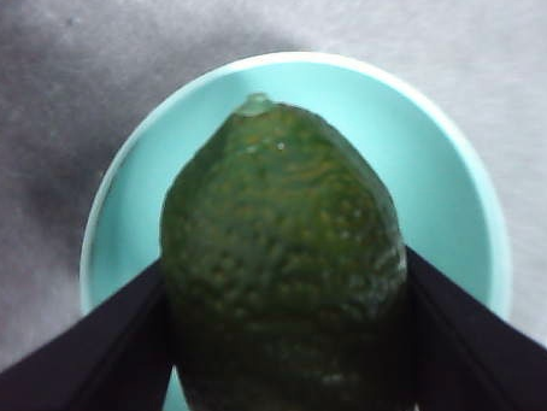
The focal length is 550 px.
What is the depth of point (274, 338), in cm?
8.2
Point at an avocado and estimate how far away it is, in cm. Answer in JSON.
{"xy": [283, 250], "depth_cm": 8.3}
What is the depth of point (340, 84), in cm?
17.6
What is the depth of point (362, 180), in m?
0.10
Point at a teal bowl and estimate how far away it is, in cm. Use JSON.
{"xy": [439, 183], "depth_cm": 18.2}
